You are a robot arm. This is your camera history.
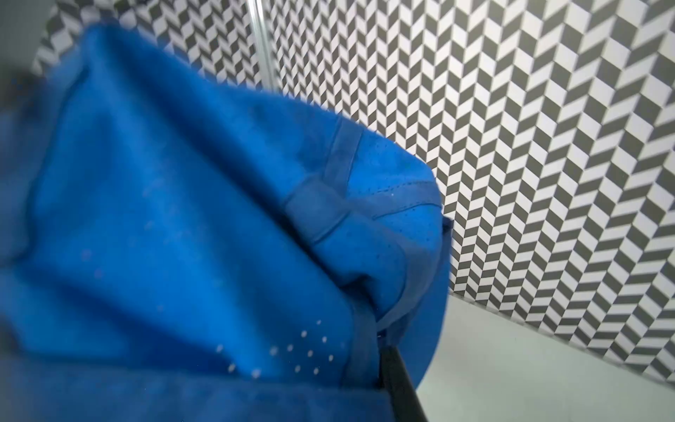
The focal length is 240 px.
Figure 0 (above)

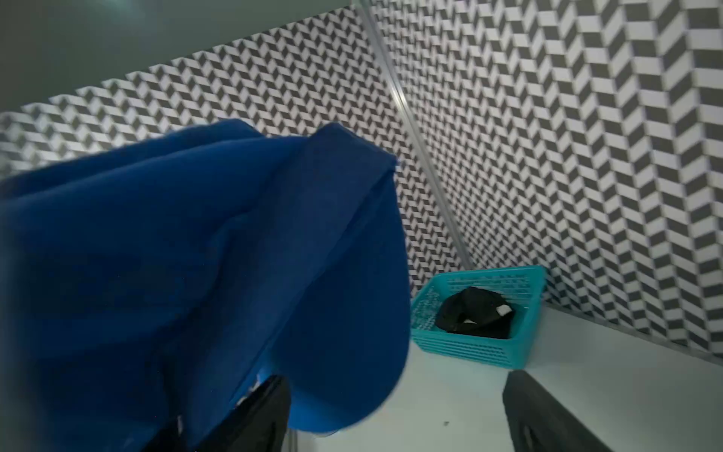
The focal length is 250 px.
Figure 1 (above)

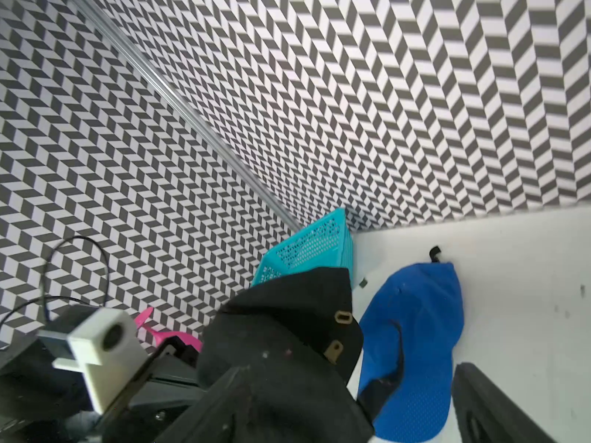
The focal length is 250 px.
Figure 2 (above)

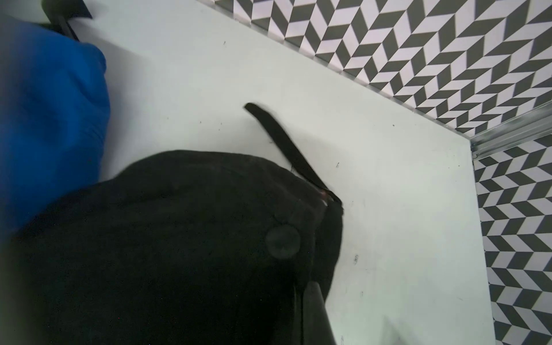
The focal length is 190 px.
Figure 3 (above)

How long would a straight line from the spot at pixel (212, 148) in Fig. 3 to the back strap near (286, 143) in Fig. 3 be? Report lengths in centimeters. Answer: approx. 8.6 cm
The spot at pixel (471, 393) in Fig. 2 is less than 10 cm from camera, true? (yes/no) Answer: yes
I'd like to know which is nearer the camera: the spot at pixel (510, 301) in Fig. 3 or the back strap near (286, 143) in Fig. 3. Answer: the back strap near (286, 143) in Fig. 3
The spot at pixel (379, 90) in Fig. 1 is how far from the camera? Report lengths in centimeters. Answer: approx. 76.1 cm
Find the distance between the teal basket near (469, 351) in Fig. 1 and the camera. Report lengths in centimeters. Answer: approx. 56.6 cm
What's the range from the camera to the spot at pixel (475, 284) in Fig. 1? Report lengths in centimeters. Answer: approx. 73.1 cm
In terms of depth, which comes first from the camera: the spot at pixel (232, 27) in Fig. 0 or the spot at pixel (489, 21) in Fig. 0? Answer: the spot at pixel (489, 21) in Fig. 0
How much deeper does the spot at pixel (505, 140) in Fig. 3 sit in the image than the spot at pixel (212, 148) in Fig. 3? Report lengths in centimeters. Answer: approx. 15.5 cm
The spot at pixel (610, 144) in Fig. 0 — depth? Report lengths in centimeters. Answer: approx. 30.8 cm
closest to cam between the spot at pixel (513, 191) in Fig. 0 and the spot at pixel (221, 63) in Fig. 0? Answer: the spot at pixel (513, 191) in Fig. 0
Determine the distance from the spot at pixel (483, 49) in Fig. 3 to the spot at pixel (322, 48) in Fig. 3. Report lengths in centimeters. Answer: approx. 23.5 cm
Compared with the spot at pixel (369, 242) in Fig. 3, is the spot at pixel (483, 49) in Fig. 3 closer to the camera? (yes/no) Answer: no
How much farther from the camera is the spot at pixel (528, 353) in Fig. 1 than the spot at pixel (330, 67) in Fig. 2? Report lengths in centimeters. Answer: 8.0 cm
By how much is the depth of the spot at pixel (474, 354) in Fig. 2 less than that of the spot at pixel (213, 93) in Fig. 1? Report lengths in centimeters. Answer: 31.1 cm
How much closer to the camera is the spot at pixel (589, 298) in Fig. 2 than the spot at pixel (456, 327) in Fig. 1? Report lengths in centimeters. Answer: 38.3 cm
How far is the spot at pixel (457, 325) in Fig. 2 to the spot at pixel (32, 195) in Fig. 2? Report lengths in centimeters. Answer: approx. 88.2 cm
